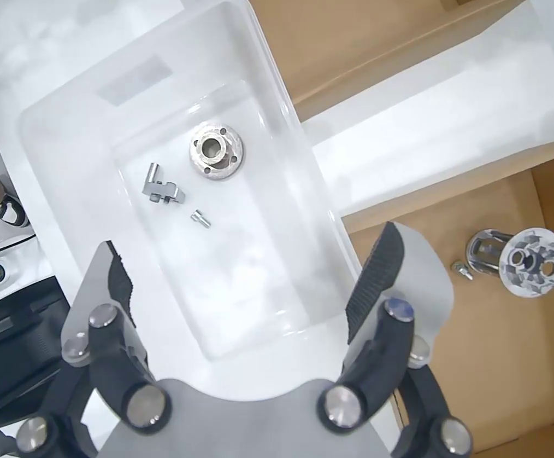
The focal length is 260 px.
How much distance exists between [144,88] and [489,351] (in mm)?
426

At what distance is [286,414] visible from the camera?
5.9 cm

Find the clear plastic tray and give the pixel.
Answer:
(272, 74)

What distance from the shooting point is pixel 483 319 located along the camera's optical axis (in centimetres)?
27.9

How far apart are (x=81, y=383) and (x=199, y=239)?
21.8cm

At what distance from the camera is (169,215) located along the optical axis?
28.3cm

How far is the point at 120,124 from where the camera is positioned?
0.268 meters

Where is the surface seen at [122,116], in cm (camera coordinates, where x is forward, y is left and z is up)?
(26.6, 17.0, 12.2)

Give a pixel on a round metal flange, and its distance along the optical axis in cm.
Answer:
(217, 152), 25.8 cm

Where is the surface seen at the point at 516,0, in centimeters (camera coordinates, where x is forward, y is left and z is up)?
(17.9, -18.8, 17.5)

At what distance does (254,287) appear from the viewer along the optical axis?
0.291 meters

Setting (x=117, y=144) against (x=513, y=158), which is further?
(x=117, y=144)

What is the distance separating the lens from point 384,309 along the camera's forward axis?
0.261 feet

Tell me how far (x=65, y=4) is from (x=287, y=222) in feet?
1.190

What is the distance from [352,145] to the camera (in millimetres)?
267

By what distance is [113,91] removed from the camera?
0.196m

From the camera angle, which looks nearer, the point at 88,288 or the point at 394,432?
the point at 88,288

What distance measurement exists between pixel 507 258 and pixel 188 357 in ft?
1.077

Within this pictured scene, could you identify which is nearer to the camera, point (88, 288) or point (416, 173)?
point (88, 288)
